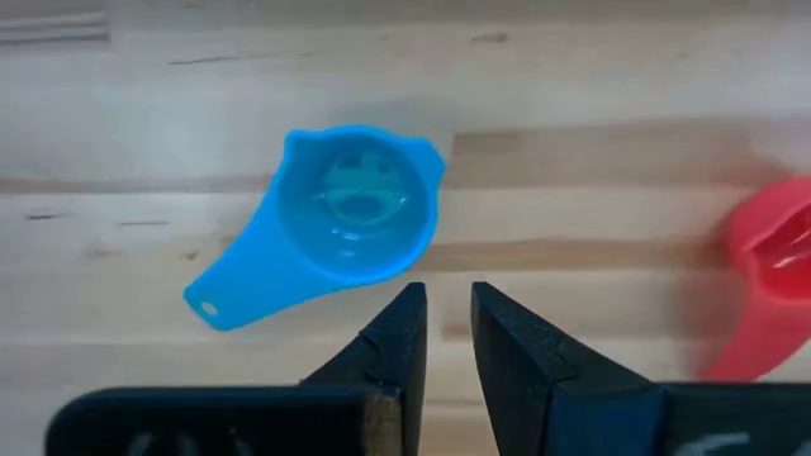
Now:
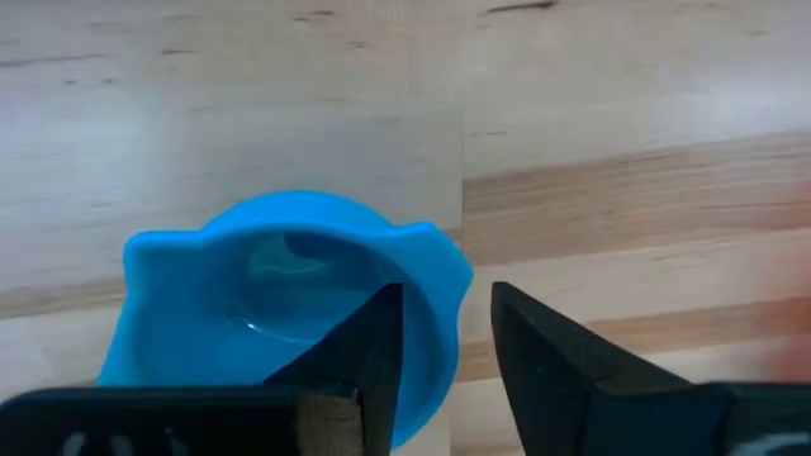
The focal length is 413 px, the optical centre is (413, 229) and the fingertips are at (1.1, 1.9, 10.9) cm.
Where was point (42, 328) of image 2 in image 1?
[215, 202]
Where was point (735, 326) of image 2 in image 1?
[643, 255]
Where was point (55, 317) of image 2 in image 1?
[221, 194]
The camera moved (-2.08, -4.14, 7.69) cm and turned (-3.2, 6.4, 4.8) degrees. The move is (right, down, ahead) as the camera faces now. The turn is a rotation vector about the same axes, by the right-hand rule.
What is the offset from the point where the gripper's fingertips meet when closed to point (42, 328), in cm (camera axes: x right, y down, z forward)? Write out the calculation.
In image 1: (215, 202)
Lens distortion: small
Without the rotation = (215, 202) rotated by (3.2, -6.4, -4.8) degrees = (151, 196)
Disparity in y = 196 - 328 = -132 px
Pixels from centre = 196 - 229 = -33 px
Depth = (focal length * move down - pixels from centre * move ahead) / disparity = (413 * (-4.14) - (-33) * 7.69) / (-132) = (-1709.82 - (-253.77)) / (-132) = -1456.05 / (-132) = 11.0 cm
Right of the camera = (x - centre x) * depth / focal length = (42 - 413) * 11.0 / 413 = -9.9 cm
Down from the camera = (y - centre y) * depth / focal length = (328 - 229) * 11.0 / 413 = 2.6 cm
Offset = (right, down, depth) - fingertips = (-9.9, 2.6, 11.0) - (1.1, 1.9, 10.9) = (-11.0, 0.7, 0.1) cm
Between the fingers? no
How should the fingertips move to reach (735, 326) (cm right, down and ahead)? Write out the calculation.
In image 1: (643, 255)
Lens distortion: small
Without the rotation = (643, 255) rotated by (3.2, -6.4, -4.8) degrees = (586, 215)
Disparity in x = 586 - 735 = -149 px
Pixels from centre = 586 - 413 = 173 px
Depth = (focal length * move right - pixels from centre * move ahead) / disparity = (413 * (-2.08) - 173 * 7.69) / (-149) = (-859.04 - 1330.37) / (-149) = -2189.41 / (-149) = 14.7 cm
Right of the camera = (x - centre x) * depth / focal length = (735 - 413) * 14.7 / 413 = 11.5 cm
Down from the camera = (y - centre y) * depth / focal length = (326 - 229) * 14.7 / 413 = 3.5 cm
Offset = (right, down, depth) - fingertips = (11.5, 3.5, 14.7) - (1.1, 1.9, 10.9) = (10.4, 1.6, 3.8) cm
Between the fingers? no
